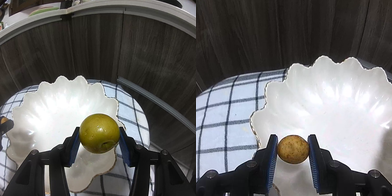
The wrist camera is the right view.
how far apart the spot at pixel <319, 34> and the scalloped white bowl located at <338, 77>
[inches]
12.7
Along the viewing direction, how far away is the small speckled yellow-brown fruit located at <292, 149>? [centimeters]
9.9
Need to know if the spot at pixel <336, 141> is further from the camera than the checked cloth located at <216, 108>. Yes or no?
No
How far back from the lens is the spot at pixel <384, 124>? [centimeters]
21.9
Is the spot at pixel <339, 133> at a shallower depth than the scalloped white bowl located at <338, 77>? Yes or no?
Yes
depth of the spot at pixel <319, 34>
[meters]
0.501
